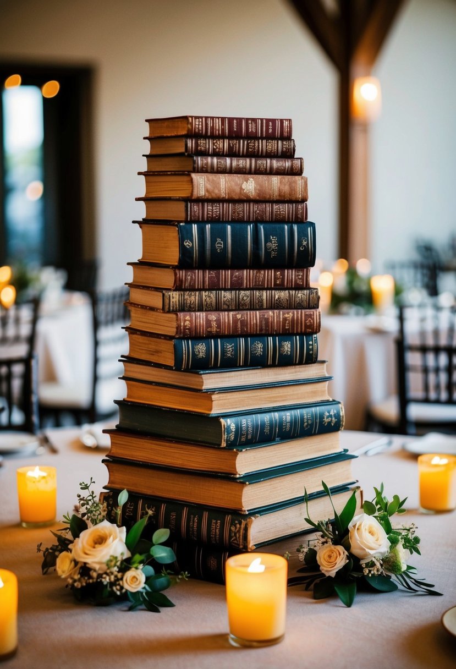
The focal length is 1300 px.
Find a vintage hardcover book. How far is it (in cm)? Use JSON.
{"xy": [226, 521], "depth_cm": 145.0}
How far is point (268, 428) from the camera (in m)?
1.492
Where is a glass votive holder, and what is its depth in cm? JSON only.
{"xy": [256, 598], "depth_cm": 129.8}
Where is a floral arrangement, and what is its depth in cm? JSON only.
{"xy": [360, 551], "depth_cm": 142.4}
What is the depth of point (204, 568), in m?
1.485
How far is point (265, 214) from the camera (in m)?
1.534
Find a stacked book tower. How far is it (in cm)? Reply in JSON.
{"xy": [226, 347], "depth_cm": 151.2}
